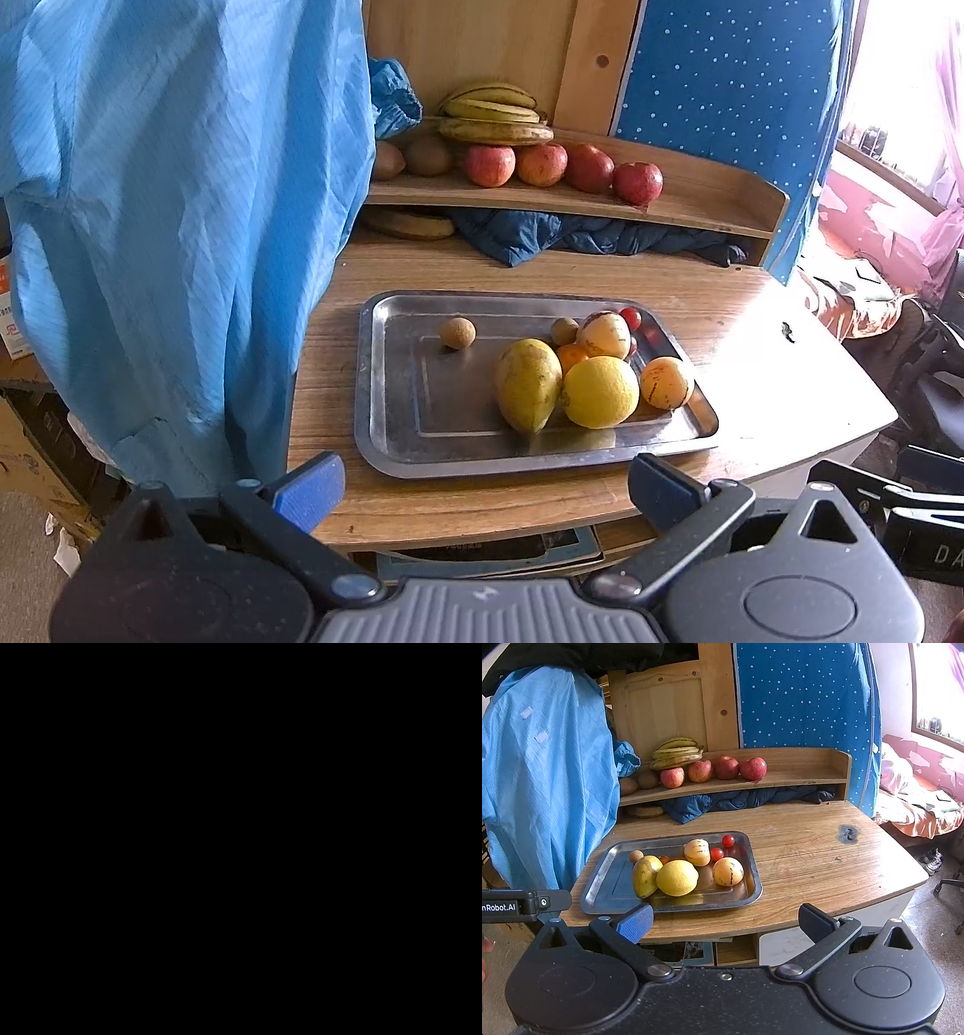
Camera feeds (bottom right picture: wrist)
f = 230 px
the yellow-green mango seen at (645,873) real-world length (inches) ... 2.7
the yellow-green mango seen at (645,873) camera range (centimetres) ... 32.9
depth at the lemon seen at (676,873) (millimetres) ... 320
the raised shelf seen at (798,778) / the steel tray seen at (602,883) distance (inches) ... 20.9
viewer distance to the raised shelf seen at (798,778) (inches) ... 22.1
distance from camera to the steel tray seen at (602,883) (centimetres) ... 37.3
